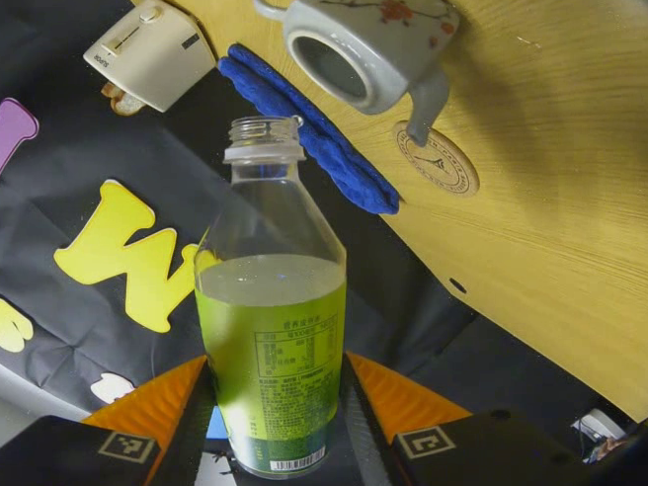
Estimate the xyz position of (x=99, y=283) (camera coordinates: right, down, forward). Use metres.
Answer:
(-0.523, 0.120, 0.603)

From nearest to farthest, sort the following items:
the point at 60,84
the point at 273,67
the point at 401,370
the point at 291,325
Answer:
the point at 291,325 → the point at 273,67 → the point at 60,84 → the point at 401,370

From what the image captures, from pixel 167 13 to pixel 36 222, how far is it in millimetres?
620

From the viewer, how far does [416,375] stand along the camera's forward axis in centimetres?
86.3

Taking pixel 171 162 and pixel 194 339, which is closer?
pixel 171 162

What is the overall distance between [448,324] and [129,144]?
3.150 ft

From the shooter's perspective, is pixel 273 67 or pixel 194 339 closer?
pixel 273 67

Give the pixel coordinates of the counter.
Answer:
(590, 191)

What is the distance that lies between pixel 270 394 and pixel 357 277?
0.642 m

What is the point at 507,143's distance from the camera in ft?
0.591

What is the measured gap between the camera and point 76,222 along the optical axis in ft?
1.769

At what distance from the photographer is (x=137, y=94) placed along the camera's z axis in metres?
0.335

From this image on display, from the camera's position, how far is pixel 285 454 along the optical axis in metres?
0.111

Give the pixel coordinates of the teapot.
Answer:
(367, 38)

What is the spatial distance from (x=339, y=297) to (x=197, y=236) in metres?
0.560

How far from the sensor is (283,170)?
0.346ft

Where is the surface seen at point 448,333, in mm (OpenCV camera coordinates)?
(381, 305, 862)

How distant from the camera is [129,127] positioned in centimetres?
50.1

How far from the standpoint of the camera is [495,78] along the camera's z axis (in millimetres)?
133
